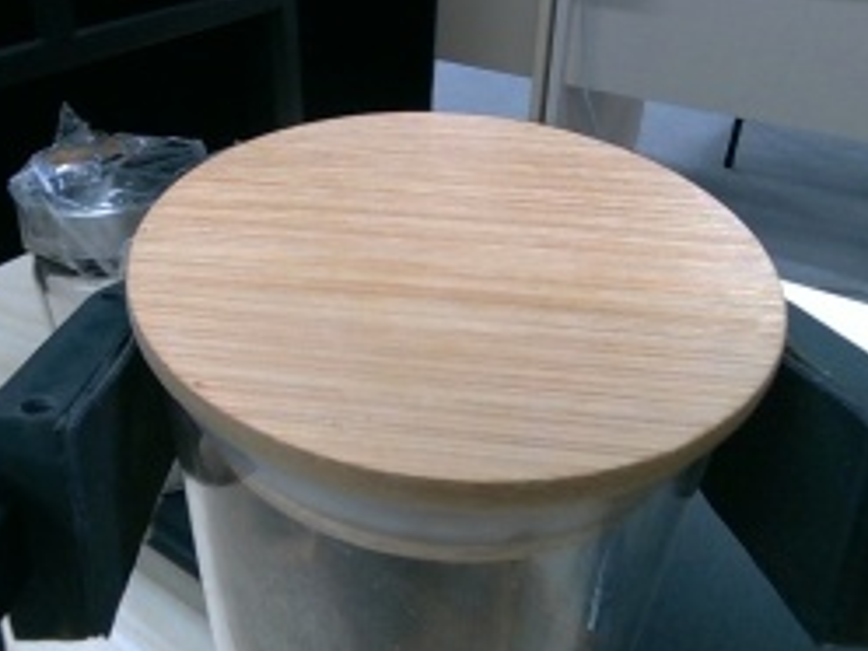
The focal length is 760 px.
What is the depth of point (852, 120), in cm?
133.5
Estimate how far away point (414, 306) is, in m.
0.071
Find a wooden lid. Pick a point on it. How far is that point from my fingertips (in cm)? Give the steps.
Where the fingertips would meet: pixel (416, 314), depth ~ 11.2 cm
Wooden lid: pixel (456, 309), depth ~ 7.1 cm
Ahead = object depth - fingertip depth = 7.1 - 11.2 = -4.1 cm
Right of the fingertips ~ 0.1 cm
Down from the fingertips ~ -0.3 cm
Distance = sqrt(ahead**2 + right**2 + down**2) = sqrt((-4.1)**2 + 0.1**2 + (-0.3)**2) = 4.1 cm
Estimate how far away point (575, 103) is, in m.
1.702
